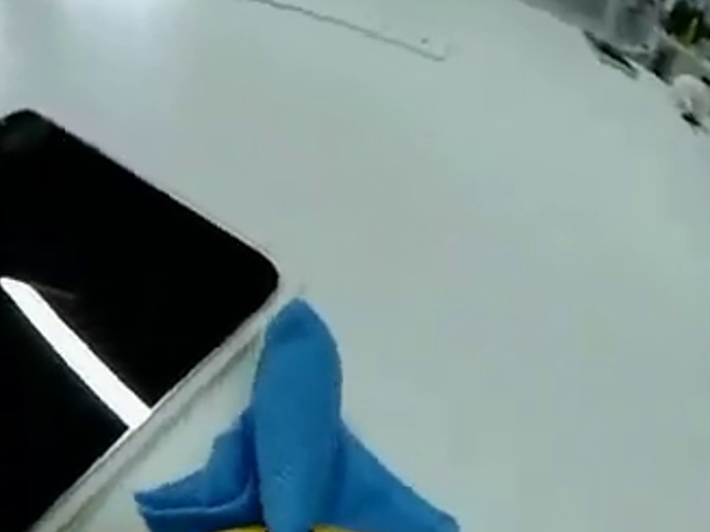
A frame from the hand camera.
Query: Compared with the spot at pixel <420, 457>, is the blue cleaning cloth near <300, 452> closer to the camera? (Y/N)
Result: Y
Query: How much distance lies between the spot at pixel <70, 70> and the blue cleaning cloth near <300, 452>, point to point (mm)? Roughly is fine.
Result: 326
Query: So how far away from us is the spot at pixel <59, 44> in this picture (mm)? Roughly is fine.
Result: 314
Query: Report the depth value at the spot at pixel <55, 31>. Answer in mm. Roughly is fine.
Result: 337
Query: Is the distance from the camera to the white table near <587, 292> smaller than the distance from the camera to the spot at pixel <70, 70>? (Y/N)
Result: Y
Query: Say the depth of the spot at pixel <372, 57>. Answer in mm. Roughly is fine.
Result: 355
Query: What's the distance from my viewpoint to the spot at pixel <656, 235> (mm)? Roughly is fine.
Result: 279
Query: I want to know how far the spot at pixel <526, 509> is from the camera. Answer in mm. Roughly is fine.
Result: 135
